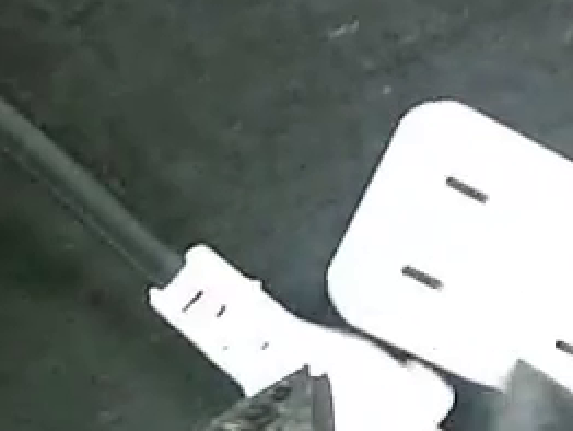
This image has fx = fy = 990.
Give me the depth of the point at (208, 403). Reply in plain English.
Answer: The estimated depth of the point at (208, 403) from the camera is 13.6 centimeters.
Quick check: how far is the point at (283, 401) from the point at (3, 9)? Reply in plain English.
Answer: Measured in 3D, the distance from the point at (283, 401) to the point at (3, 9) is 6.2 centimeters.
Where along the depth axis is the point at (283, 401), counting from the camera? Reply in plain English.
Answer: The distance from the camera to the point at (283, 401) is 11.7 centimeters.
